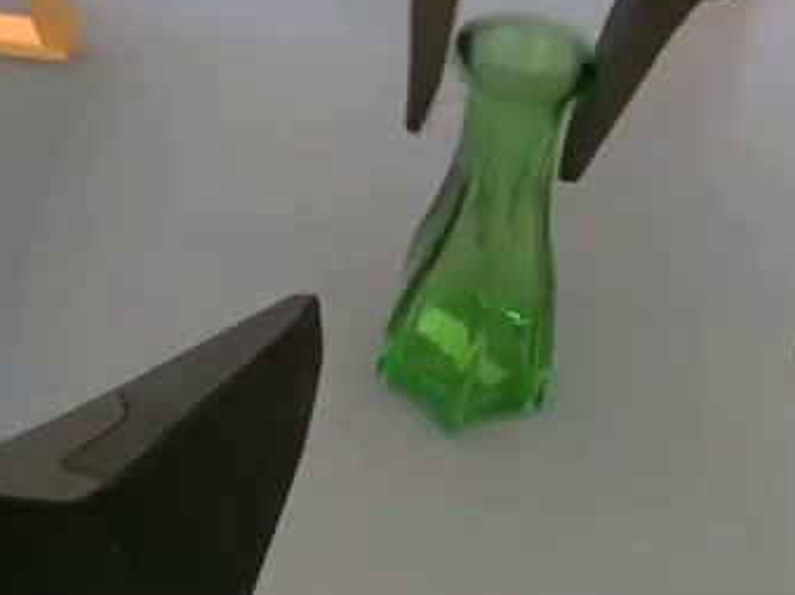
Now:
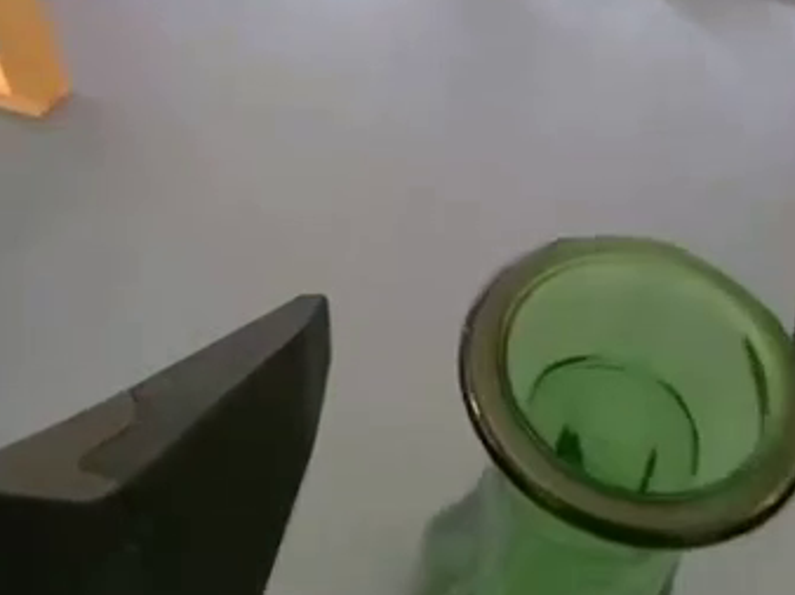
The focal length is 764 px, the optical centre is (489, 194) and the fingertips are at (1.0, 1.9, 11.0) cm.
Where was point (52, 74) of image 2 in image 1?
[71, 28]
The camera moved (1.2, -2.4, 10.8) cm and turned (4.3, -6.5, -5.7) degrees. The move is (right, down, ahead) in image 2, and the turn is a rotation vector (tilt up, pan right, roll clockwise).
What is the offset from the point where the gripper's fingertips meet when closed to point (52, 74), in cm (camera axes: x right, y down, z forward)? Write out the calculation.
Match in image 1: (71, 28)
Lens distortion: small
Corrected for the turn = (71, 28) rotated by (-4.3, 6.5, 5.7) degrees = (197, 60)
Shift in x = 197 - 52 = 145 px
Pixels from centre = 197 - 489 = -292 px
Depth = (focal length × move right - pixels from centre × move ahead) / shift = (764 × 1.2 - (-292) × 10.8) / 145 = (916.8 - (-3153.6)) / 145 = 4070.4 / 145 = 28.1 cm
Right of the camera ≈ -16.2 cm
Down from the camera ≈ -4.5 cm
Offset = (right, down, depth) - fingertips = (-16.2, -4.5, 28.1) - (1.0, 1.9, 11.0) = (-17.2, -6.4, 17.1) cm
Between the fingers? no
